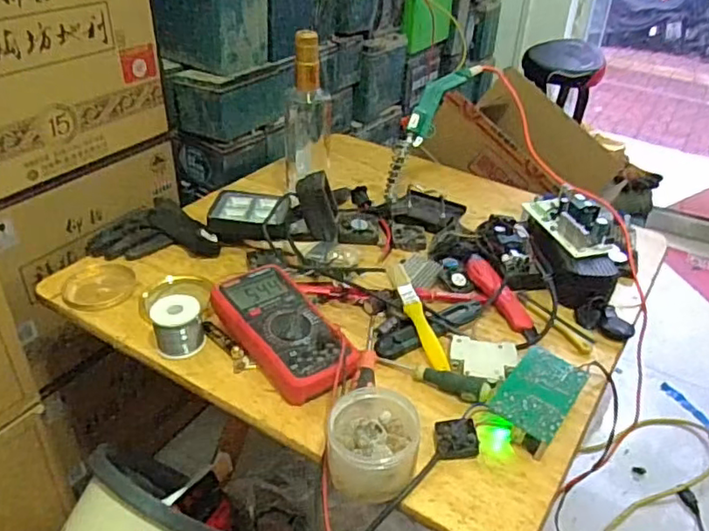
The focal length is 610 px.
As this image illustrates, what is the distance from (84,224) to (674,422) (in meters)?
1.26

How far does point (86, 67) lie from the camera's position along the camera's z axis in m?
0.85

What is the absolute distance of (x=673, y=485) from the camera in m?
1.20

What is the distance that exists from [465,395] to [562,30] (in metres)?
1.46

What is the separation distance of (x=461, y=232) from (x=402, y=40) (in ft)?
2.38

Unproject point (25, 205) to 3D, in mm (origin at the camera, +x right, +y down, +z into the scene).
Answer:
(-433, -79, 835)

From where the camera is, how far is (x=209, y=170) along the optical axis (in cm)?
105.5

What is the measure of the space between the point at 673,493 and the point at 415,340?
2.754 ft

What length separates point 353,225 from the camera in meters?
0.90

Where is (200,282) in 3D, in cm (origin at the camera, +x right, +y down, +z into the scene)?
(-19.1, 2.1, 77.5)

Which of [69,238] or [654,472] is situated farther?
[654,472]

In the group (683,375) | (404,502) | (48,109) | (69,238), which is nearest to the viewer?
(404,502)

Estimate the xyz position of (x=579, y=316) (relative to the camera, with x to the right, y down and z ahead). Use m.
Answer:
(0.287, 0.065, 0.757)

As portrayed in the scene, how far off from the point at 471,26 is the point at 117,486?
4.756ft

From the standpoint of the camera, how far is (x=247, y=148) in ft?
3.44

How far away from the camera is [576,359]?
707 mm

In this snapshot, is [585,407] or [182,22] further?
[182,22]

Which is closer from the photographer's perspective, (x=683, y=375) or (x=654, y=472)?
(x=654, y=472)

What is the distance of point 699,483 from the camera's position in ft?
3.92

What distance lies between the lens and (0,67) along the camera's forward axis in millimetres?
752

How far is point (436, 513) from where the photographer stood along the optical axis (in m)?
0.54

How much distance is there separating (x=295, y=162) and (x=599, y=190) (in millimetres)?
738

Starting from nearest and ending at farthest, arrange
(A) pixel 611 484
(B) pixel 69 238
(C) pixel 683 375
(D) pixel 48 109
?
(D) pixel 48 109 < (B) pixel 69 238 < (A) pixel 611 484 < (C) pixel 683 375
